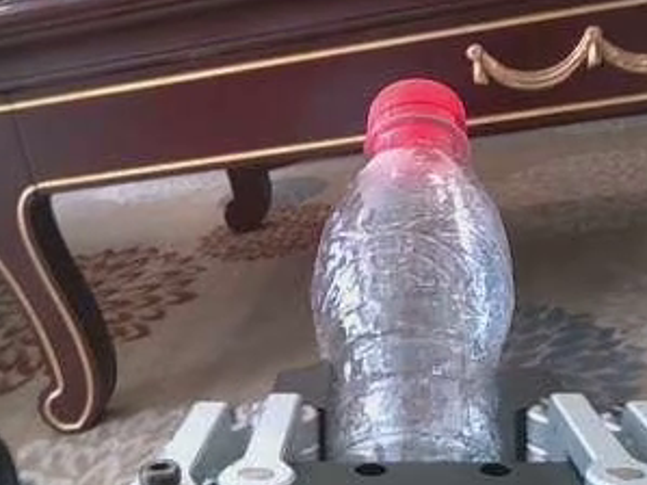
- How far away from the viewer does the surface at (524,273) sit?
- Around 122.7 centimetres.
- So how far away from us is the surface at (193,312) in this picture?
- I'd estimate 134.0 centimetres.
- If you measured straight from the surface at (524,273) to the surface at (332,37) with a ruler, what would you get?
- The distance is about 55.6 centimetres.
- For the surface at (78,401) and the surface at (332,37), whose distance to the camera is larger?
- The surface at (78,401) is deeper.
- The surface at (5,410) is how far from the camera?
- About 115.9 centimetres.
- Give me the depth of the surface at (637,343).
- Roughly 97.3 centimetres.
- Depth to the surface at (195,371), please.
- I'd estimate 115.2 centimetres.
